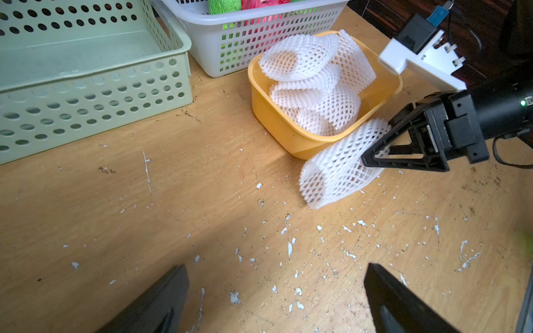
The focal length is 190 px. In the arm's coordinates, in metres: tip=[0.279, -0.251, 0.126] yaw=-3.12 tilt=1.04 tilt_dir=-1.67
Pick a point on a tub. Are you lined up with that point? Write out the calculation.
Tub: at (276, 126)
Spot straight below the gripper: (250, 284)
Gap right in the picture ≈ 0.021 m
Gap up in the picture ≈ 0.170 m
Picture right, in the arm's axes = (cos(yaw), sin(yaw)) = (cos(-3.12), sin(-3.12)) = (-1.000, -0.022)
Picture up, in the arm's axes = (-sin(yaw), cos(yaw)) = (0.022, -1.000)
Move = gap right · picture right + gap up · picture up = 0.021 · (-1.000, -0.022) + 0.170 · (0.022, -1.000) = (-0.017, -0.170) m
Target = tip + move = (0.279, -0.251) + (-0.017, -0.170) = (0.262, -0.421) m
Distance to move = √((-0.017)² + (-0.170)²) = 0.171 m
Lined up (within 0.02 m)? 0.171 ≥ 0.02, so no
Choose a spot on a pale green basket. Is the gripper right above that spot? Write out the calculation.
Pale green basket: at (87, 100)
Spot straight below the gripper: (250, 284)
Gap right in the picture ≈ -0.184 m
Gap up in the picture ≈ 0.151 m
Picture right, in the arm's axes = (cos(yaw), sin(yaw)) = (cos(-3.12), sin(-3.12)) = (-1.000, -0.022)
Picture up, in the arm's axes = (-sin(yaw), cos(yaw)) = (0.022, -1.000)
Move = gap right · picture right + gap up · picture up = -0.184 · (-1.000, -0.022) + 0.151 · (0.022, -1.000) = (0.187, -0.147) m
Target = tip + move = (0.279, -0.251) + (0.187, -0.147) = (0.466, -0.398) m
Distance to move = √(0.187² + (-0.147)²) = 0.238 m
Lined up (within 0.02 m)? 0.238 ≥ 0.02, so no
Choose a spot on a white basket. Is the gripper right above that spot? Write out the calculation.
White basket: at (259, 39)
Spot straight below the gripper: (250, 284)
Gap right in the picture ≈ -0.012 m, after correcting for the viewing angle (in raw pixels, the point is right of the landing spot)
Gap up in the picture ≈ 0.309 m
Picture right, in the arm's axes = (cos(yaw), sin(yaw)) = (cos(-3.12), sin(-3.12)) = (-1.000, -0.022)
Picture up, in the arm's axes = (-sin(yaw), cos(yaw)) = (0.022, -1.000)
Move = gap right · picture right + gap up · picture up = -0.012 · (-1.000, -0.022) + 0.309 · (0.022, -1.000) = (0.019, -0.309) m
Target = tip + move = (0.279, -0.251) + (0.019, -0.309) = (0.298, -0.560) m
Distance to move = √(0.019² + (-0.309)²) = 0.310 m
Lined up (within 0.02 m)? 0.310 ≥ 0.02, so no
